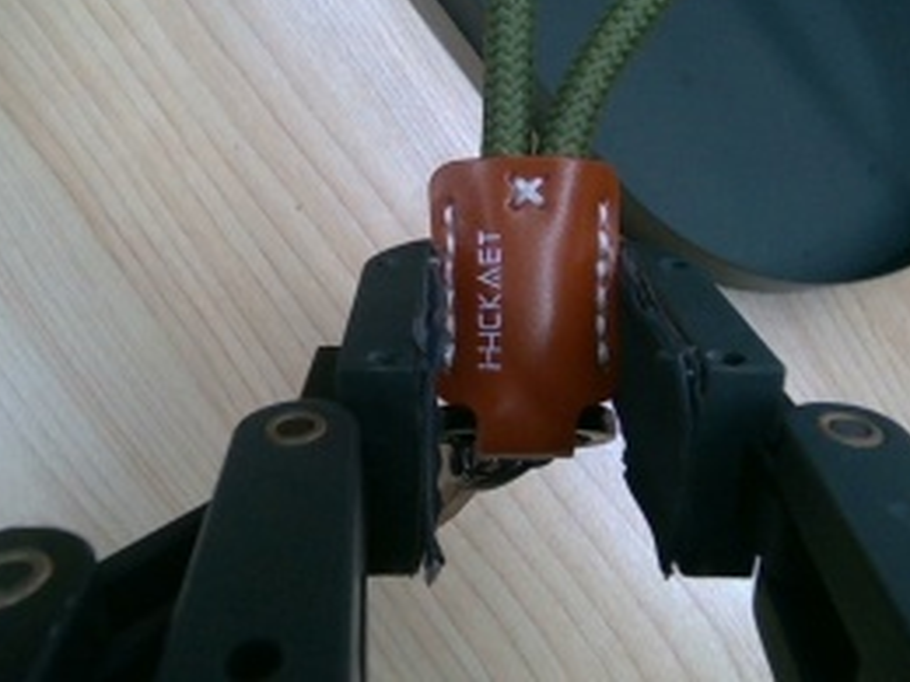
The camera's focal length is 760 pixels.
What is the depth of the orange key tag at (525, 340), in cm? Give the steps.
Actual size ≈ 3.6 cm
Edge pixels: (525, 159), (525, 456)
Apparent size = 456 − 159 = 297 px
Depth = focal length × actual size ÷ apparent size = 760 × 3.6 ÷ 297 = 9.2 cm
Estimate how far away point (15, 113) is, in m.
0.23
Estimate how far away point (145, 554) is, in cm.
6.5
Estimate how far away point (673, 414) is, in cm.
7.7
